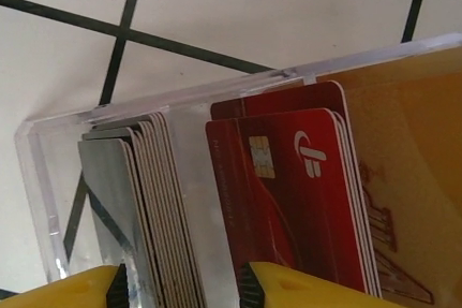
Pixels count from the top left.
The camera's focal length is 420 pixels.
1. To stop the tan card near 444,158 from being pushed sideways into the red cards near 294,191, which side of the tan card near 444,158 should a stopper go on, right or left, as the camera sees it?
left
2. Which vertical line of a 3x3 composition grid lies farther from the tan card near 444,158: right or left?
left
